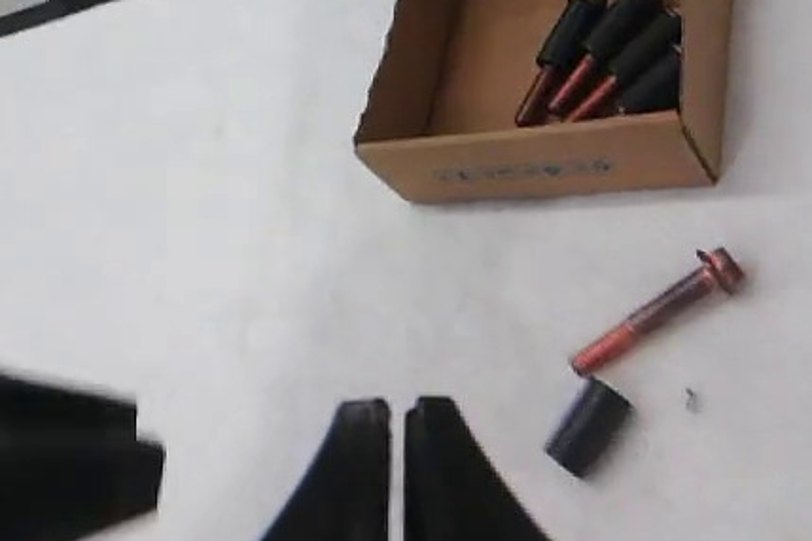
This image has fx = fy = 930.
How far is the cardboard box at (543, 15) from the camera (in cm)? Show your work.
Actual size ≈ 15.3 cm
Edge pixels: (392, 23), (731, 7)
Size in the image = √((731 − 392)² + (23 − 7)²) = 339 px
Depth = focal length × actual size / size in the image = 930 × 15.3 / 339 = 42.0 cm
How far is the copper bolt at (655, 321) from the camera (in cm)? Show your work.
Actual size ≈ 6.5 cm
Edge pixels: (596, 372), (732, 257)
Size in the image = √((732 − 596)² + (372 − 257)²) = 178 px
Depth = focal length × actual size / size in the image = 930 × 6.5 / 178 = 34.0 cm
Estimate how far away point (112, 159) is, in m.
0.558
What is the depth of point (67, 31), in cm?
65.0
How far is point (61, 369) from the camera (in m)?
0.496
